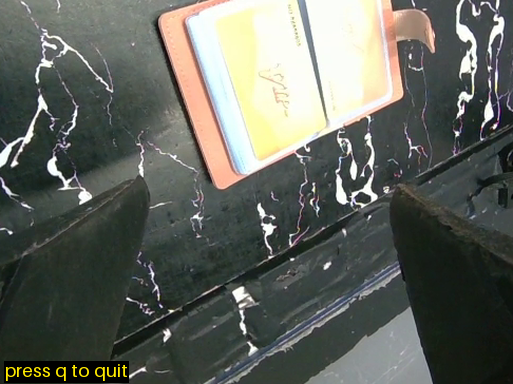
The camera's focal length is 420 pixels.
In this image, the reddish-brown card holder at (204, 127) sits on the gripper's left.
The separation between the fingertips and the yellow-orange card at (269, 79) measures 10.4 centimeters.
